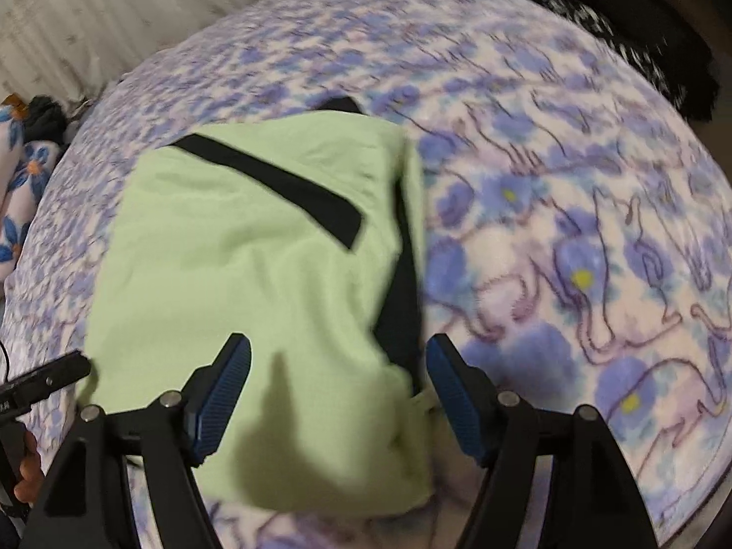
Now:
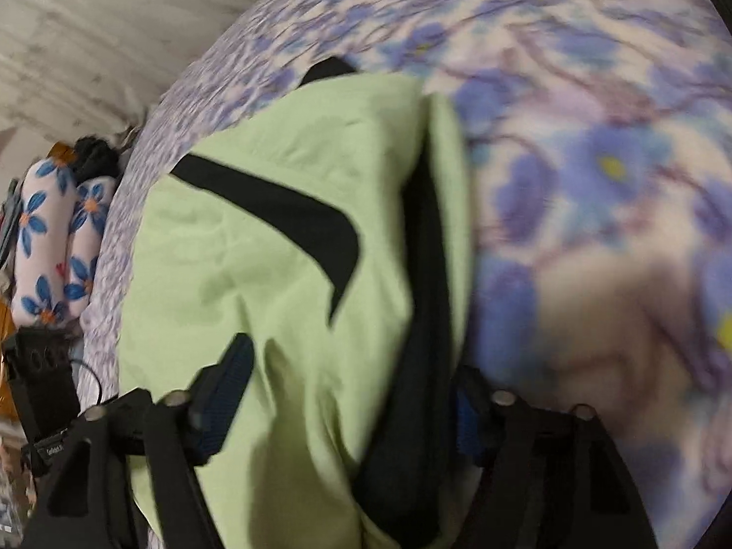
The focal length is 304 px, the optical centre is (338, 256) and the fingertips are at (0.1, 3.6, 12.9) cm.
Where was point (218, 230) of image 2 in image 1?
[236, 197]
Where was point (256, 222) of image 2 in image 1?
[274, 196]
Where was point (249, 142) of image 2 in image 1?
[269, 140]
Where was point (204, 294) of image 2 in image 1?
[222, 242]
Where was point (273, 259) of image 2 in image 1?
[288, 222]
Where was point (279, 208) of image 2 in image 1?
[294, 189]
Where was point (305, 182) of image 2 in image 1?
[318, 176]
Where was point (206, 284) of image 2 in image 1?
[226, 235]
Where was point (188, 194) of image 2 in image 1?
[203, 166]
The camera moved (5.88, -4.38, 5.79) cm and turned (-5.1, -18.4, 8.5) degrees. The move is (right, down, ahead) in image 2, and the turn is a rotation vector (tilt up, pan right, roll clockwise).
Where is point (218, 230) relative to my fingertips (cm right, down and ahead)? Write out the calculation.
Match in image 1: (236, 197)
Lens distortion: small
With the camera's turn undone = (236, 197) rotated by (5.1, 18.4, -8.5) degrees = (327, 181)
Disparity in x = 327 - 218 = 109 px
Pixels from centre = 327 - 338 = -11 px
Depth = (focal length × move right - pixels from centre × move ahead) / disparity = (304 × 5.88 - (-11) × 5.79) / 109 = (1787.52 - (-63.69)) / 109 = 1851.21 / 109 = 17.0 cm
Right of the camera ≈ -7.2 cm
Down from the camera ≈ -1.6 cm
Offset = (right, down, depth) - fingertips = (-7.2, -1.6, 17.0) - (0.1, 3.6, 12.9) = (-7.3, -5.2, 4.1) cm
Would closing now pinch that exact spot? no
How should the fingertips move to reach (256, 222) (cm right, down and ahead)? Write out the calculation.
Match in image 1: (274, 196)
Lens distortion: small
With the camera's turn undone = (274, 196) rotated by (5.1, 18.4, -8.5) degrees = (362, 172)
Disparity in x = 362 - 256 = 106 px
Pixels from centre = 362 - 338 = 24 px
Depth = (focal length × move right - pixels from centre × move ahead) / disparity = (304 × 5.88 - 24 × 5.79) / 106 = (1787.52 - 138.96) / 106 = 1648.56 / 106 = 15.6 cm
Right of the camera = (x - centre x) × depth / focal length = (256 - 338) × 15.6 / 304 = -4.2 cm
Down from the camera = (y - centre y) × depth / focal length = (222 - 256) × 15.6 / 304 = -1.7 cm
Offset = (right, down, depth) - fingertips = (-4.2, -1.7, 15.6) - (0.1, 3.6, 12.9) = (-4.3, -5.3, 2.7) cm
Would closing now pinch that exact spot? no
